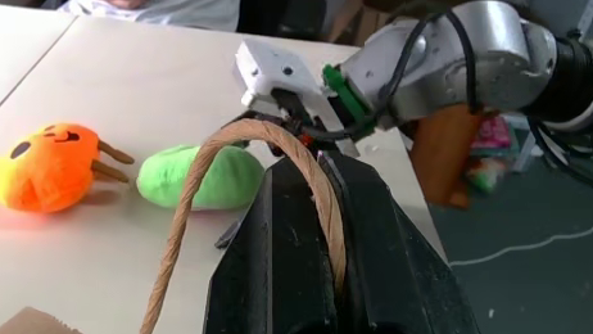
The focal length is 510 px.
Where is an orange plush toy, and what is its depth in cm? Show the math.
Position in the image: (46, 175)
Edge pixels: (43, 130), (75, 204)
Size in the image = √((75 − 43)² + (204 − 130)²) = 81 px
Actual size ≈ 5.8 cm
Depth = focal length × actual size / size in the image = 510 × 5.8 / 81 = 36.5 cm
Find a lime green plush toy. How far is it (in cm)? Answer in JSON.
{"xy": [231, 181], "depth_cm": 34.2}
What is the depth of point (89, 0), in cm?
97.0
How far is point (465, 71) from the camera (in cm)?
32.2
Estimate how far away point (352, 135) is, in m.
0.341
